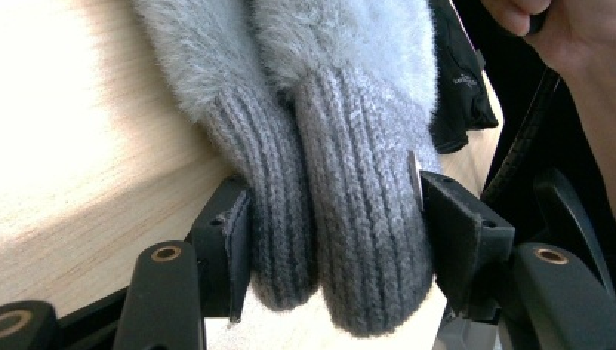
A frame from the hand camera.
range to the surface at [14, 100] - 87 millimeters
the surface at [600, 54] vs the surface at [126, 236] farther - the surface at [600, 54]
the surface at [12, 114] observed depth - 86 millimeters
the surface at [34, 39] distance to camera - 93 millimeters
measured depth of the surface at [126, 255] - 95 millimeters
